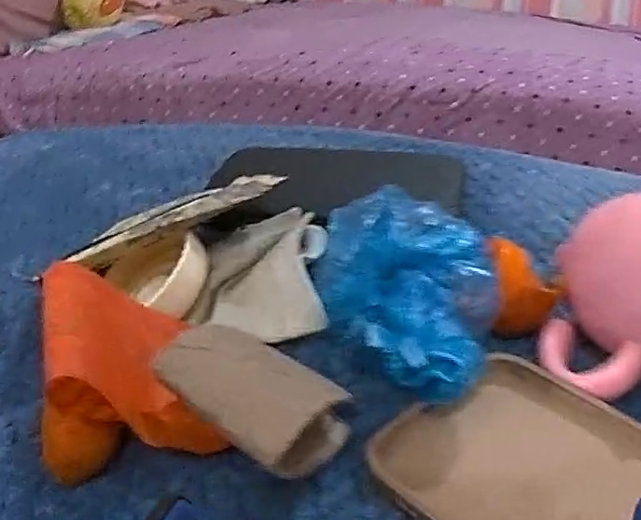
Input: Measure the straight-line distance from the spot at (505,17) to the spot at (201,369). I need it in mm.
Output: 2158 mm
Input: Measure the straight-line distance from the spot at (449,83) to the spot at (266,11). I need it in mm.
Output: 1493 mm
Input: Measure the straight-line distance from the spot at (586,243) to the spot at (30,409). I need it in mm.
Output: 237 mm
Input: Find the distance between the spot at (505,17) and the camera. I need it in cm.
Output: 197.0 cm
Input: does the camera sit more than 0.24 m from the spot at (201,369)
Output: No
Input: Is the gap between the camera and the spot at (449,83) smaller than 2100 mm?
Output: Yes
